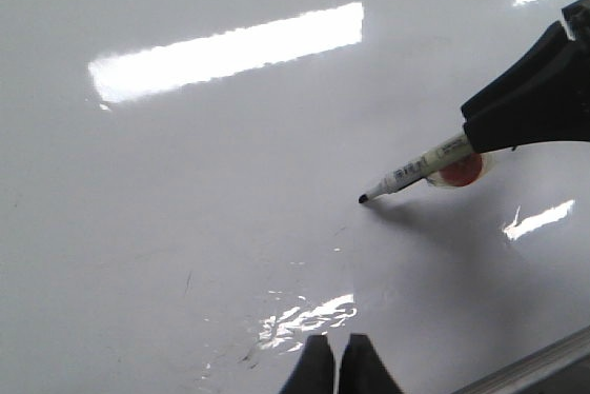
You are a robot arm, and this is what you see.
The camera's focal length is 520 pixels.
Is the gripper more to the left than the whiteboard located at (158,256) is? Answer yes or no. -> No.
Along the direction of approach, how far does the whiteboard located at (158,256) lie ahead of the tips? -> 18.2 cm.
